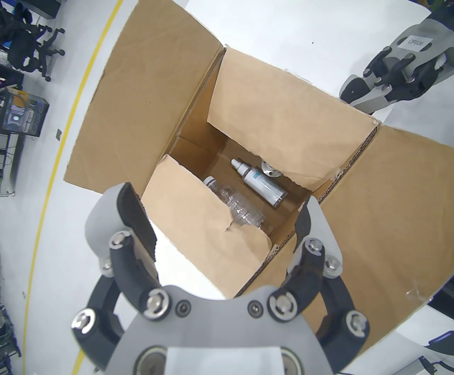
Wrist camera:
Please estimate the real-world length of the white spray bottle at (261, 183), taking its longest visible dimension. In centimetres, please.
Approx. 14.0 centimetres
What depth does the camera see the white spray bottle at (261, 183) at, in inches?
Approx. 13.8 inches
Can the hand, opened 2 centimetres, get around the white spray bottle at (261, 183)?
No
